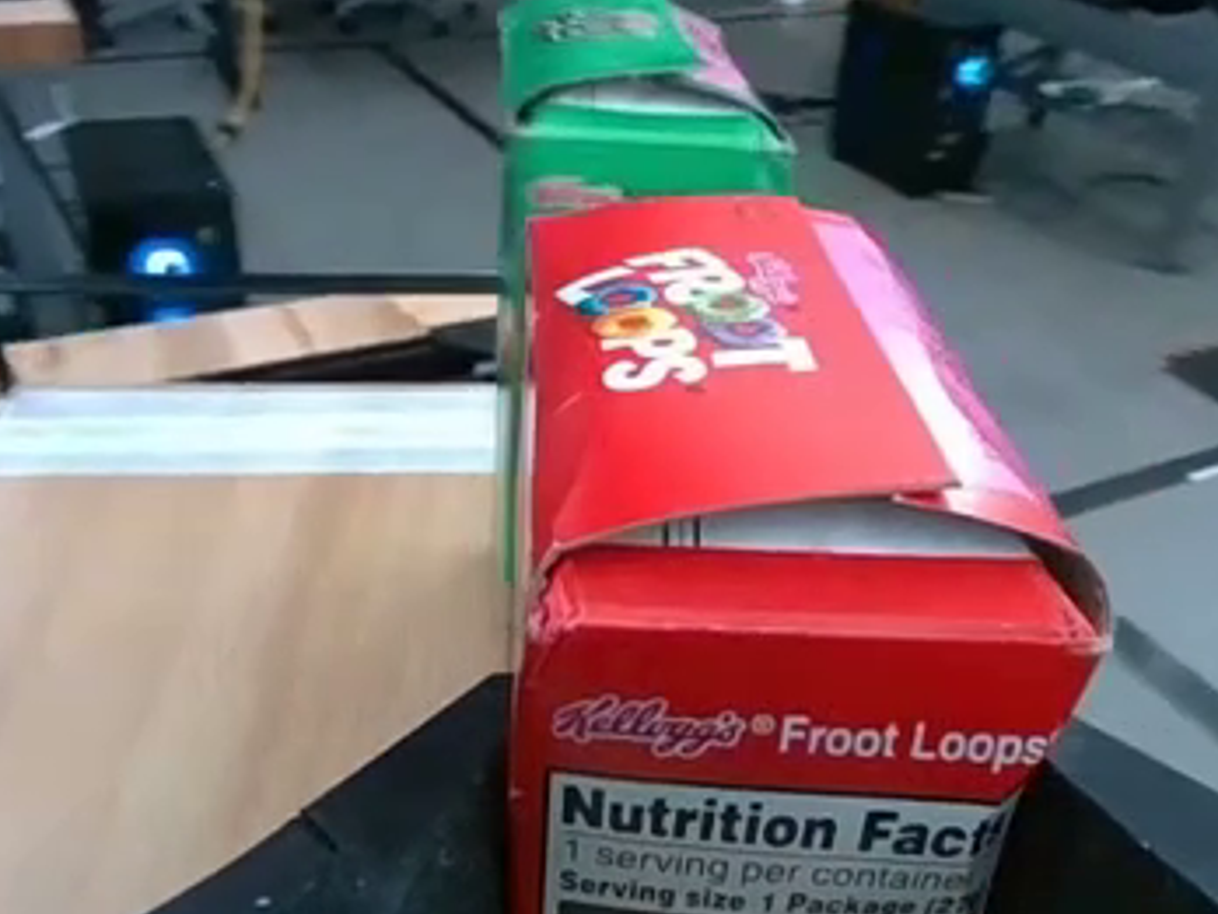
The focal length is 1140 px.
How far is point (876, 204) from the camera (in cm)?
327.3
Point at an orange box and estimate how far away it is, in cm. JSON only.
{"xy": [817, 604], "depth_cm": 7.7}
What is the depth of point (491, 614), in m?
0.255
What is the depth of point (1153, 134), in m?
3.323
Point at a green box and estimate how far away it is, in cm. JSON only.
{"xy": [638, 120], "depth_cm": 15.5}
